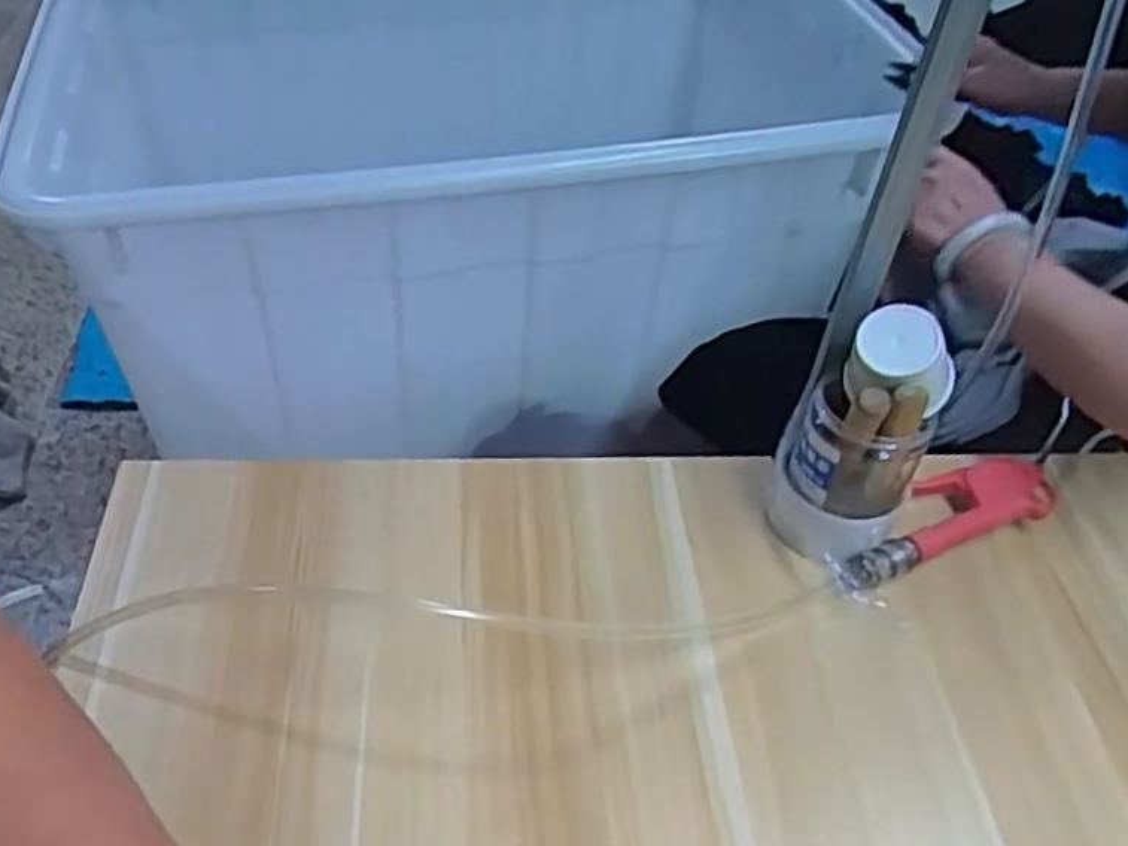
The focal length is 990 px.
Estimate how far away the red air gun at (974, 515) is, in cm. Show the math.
Edge pixels: (836, 572), (1049, 483)
Real size ≈ 16.0 cm
Size in pixels = √((1049 - 836)² + (572 - 483)²) = 231 px
Distance = focal length · real size / size in pixels = 990 · 16.0 / 231 = 68.6 cm
